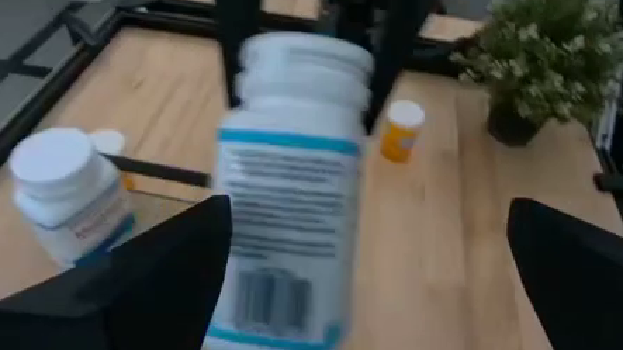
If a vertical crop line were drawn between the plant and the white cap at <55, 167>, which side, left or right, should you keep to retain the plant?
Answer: right
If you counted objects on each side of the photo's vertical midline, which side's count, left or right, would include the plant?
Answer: right
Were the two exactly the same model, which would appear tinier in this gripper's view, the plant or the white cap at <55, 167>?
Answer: the plant
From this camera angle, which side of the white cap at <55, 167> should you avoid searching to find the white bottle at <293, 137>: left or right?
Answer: left
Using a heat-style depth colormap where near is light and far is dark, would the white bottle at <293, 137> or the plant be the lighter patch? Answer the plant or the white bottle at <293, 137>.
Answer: the white bottle
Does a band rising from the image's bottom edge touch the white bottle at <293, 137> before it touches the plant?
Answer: yes
